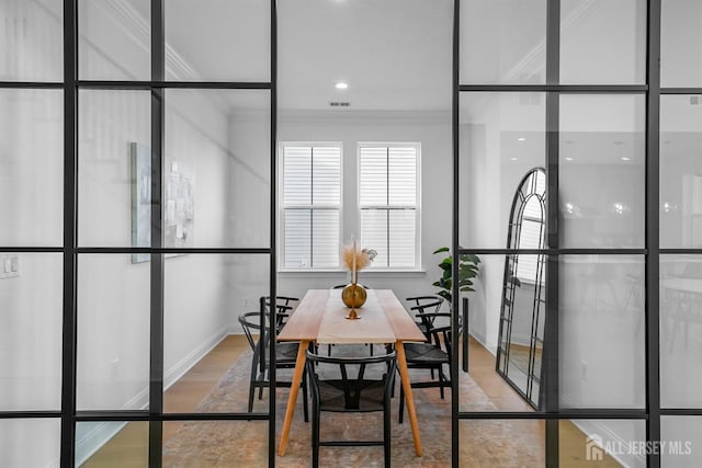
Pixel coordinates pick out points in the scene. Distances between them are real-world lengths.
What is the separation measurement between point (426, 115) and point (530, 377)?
4.62 meters

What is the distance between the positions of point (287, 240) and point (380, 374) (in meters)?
2.32

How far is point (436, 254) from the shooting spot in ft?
19.9

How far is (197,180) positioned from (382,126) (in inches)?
177

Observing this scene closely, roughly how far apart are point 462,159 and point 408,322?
5.59ft

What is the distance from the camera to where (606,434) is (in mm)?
1734

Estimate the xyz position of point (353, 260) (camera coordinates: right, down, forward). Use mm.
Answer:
(20, 194, 3572)

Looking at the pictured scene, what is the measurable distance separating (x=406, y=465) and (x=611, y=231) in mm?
1675

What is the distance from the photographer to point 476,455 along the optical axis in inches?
67.4

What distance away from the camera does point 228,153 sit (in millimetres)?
1731

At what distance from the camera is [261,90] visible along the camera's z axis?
1.72m

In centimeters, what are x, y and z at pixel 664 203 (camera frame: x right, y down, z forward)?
(112, -11, 174)

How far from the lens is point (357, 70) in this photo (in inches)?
172

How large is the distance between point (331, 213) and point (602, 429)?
4565 mm

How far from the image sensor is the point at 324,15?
3289 millimetres

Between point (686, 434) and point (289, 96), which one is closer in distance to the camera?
point (686, 434)

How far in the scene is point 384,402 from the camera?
8.11ft

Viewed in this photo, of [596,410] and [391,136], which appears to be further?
[391,136]

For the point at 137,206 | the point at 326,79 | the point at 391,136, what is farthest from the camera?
the point at 391,136

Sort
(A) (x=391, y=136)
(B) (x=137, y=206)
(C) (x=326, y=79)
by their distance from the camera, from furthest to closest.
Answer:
(A) (x=391, y=136) → (C) (x=326, y=79) → (B) (x=137, y=206)

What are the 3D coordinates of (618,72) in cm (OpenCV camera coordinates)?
(96, -58, 174)

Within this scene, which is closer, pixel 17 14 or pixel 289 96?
pixel 17 14

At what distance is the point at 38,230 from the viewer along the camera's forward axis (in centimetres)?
172
